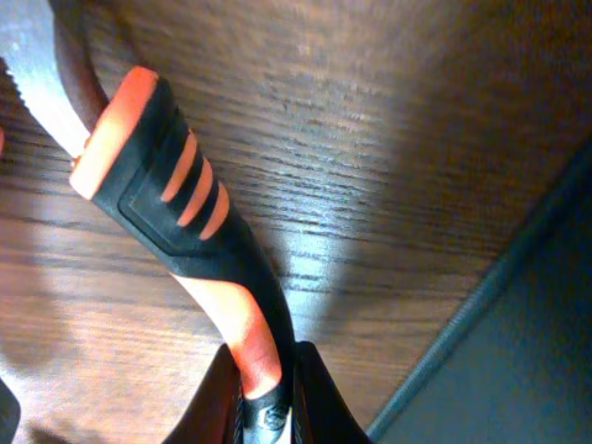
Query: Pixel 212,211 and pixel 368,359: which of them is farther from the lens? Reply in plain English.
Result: As for pixel 212,211 and pixel 368,359, the farther away is pixel 368,359.
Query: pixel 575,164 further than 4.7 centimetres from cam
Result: yes
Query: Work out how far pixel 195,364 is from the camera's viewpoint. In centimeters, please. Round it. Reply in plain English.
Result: The estimated depth of pixel 195,364 from the camera is 11 centimetres.
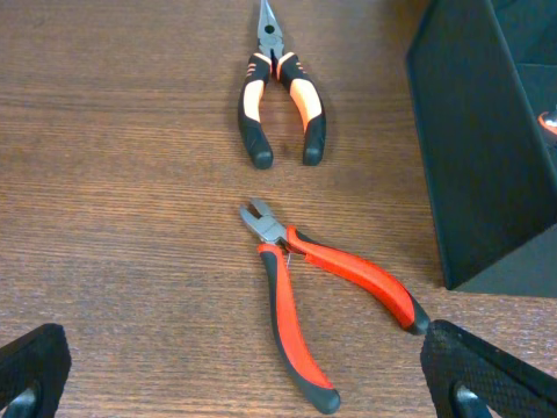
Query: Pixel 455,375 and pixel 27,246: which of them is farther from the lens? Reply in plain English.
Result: As for pixel 455,375 and pixel 27,246, the farther away is pixel 27,246.
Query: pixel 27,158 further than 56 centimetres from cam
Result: no
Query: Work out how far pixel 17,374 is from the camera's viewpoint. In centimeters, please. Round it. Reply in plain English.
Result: The estimated depth of pixel 17,374 from the camera is 7 centimetres.
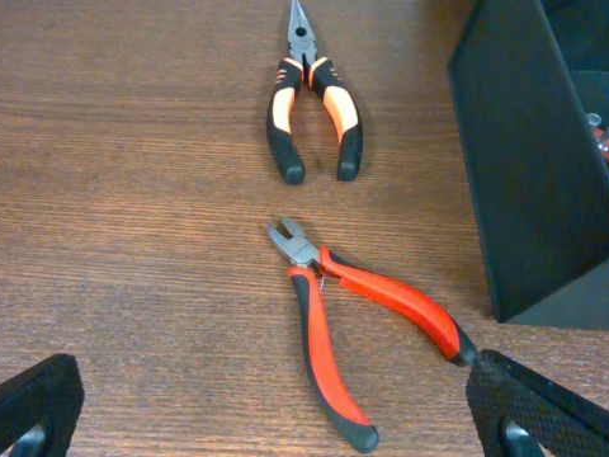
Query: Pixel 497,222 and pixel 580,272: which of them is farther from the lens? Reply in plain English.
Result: As for pixel 497,222 and pixel 580,272, the farther away is pixel 497,222.
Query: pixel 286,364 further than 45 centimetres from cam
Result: no
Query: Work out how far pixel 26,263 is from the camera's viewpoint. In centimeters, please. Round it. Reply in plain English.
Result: The estimated depth of pixel 26,263 from the camera is 20 centimetres.
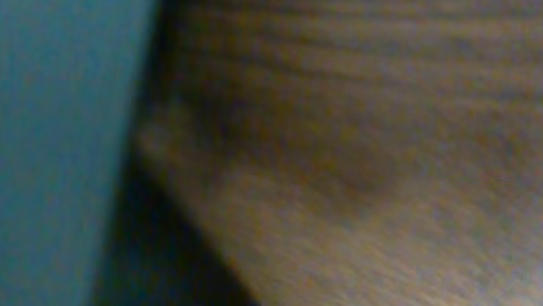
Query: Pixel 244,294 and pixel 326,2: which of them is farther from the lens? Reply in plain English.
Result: As for pixel 244,294 and pixel 326,2, the farther away is pixel 244,294.
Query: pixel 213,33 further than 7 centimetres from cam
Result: yes
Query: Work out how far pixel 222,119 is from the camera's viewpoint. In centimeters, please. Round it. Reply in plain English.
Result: The estimated depth of pixel 222,119 from the camera is 14 centimetres.
